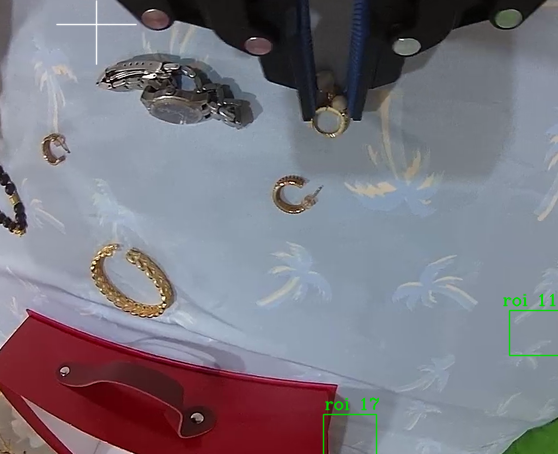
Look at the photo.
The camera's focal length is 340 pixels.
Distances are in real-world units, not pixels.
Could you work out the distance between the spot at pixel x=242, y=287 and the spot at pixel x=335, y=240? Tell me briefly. Around 0.063 m.
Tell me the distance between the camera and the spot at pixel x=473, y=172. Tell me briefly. Roughly 0.127 m.
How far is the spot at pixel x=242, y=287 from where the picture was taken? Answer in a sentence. It's roughly 0.189 m from the lens.
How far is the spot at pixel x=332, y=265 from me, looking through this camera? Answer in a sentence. It's roughly 0.169 m from the lens.
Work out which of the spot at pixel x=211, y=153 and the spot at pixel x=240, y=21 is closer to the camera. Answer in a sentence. The spot at pixel x=240, y=21 is in front.
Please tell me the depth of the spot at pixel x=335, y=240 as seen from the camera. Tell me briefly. 0.159 m.
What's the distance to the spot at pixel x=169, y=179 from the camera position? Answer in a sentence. The depth is 0.156 m.
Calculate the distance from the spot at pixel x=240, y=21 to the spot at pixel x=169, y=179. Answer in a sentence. They're about 0.102 m apart.
